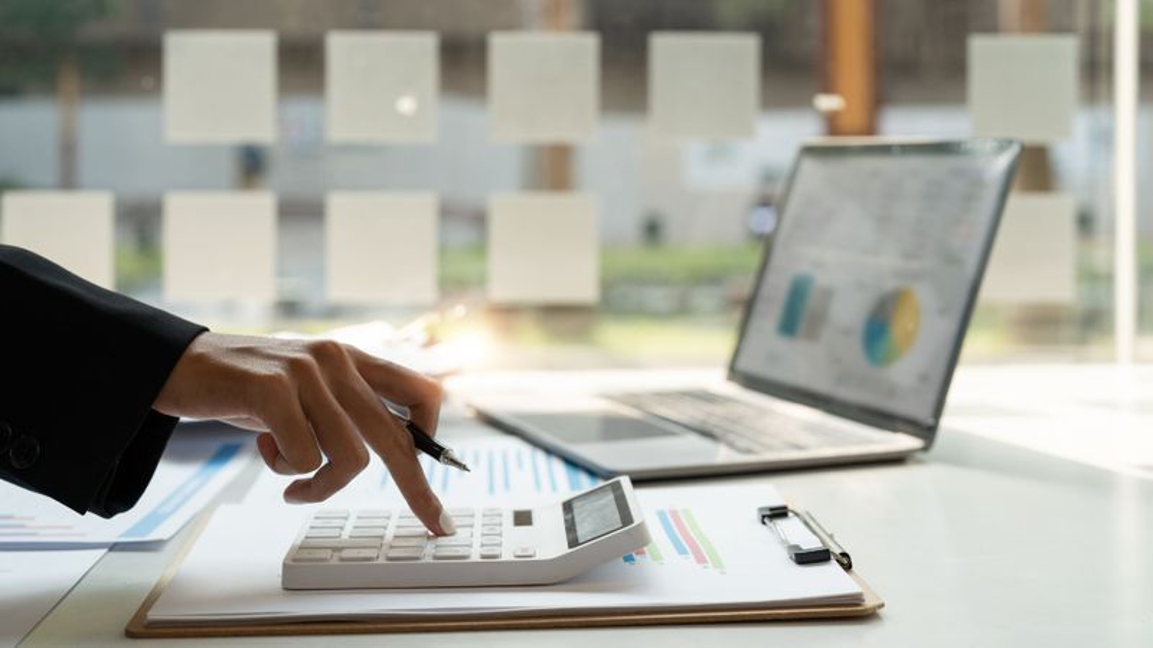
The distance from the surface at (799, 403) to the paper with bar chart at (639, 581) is 411 mm.
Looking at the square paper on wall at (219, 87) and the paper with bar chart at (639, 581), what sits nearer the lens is the paper with bar chart.
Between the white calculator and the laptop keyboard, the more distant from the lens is the laptop keyboard.
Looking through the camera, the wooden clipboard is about 756 mm away.
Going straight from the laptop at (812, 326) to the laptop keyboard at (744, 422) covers 100 mm.
